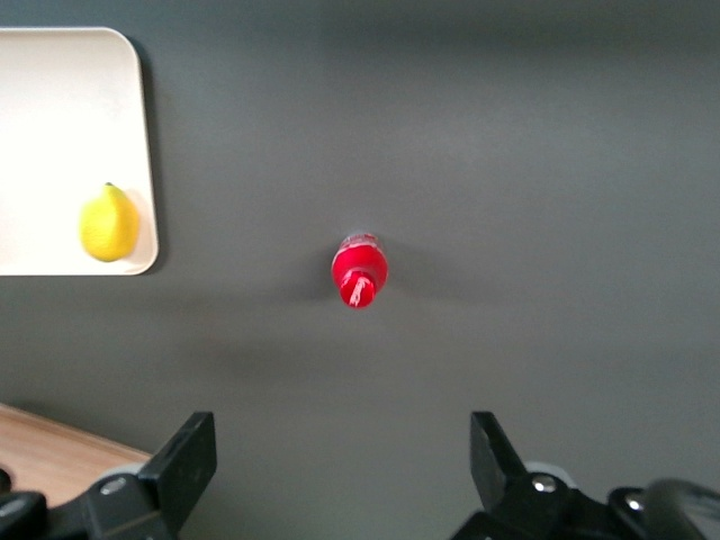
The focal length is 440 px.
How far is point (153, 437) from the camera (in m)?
0.542
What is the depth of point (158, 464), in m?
0.108
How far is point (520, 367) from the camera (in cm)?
52.3
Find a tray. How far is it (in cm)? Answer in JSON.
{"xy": [73, 135], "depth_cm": 47.3}
